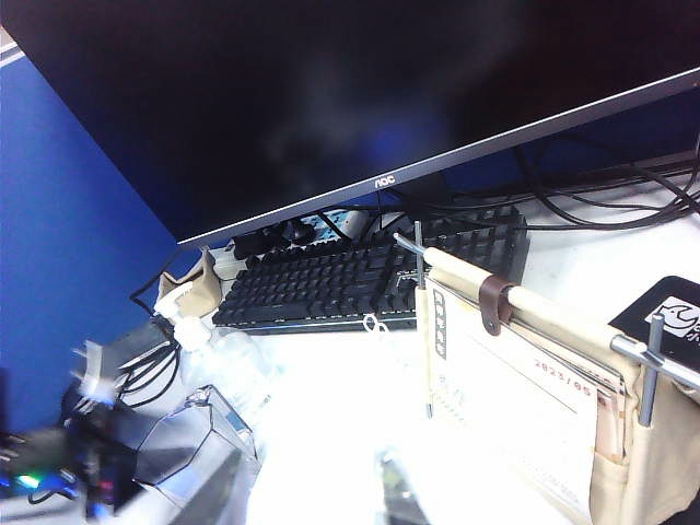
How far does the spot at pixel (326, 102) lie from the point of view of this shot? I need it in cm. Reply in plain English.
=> The depth is 49.1 centimetres.
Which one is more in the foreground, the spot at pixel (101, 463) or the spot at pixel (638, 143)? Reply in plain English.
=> Should be the spot at pixel (101, 463).
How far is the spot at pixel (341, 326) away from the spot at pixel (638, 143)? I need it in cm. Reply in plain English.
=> My estimate is 40.2 centimetres.
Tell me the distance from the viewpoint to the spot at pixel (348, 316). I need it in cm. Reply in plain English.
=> Roughly 56.9 centimetres.
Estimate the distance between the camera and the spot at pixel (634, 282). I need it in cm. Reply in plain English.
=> Roughly 45.9 centimetres from the viewpoint.
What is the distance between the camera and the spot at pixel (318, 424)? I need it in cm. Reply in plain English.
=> It's roughly 50.0 centimetres from the lens.
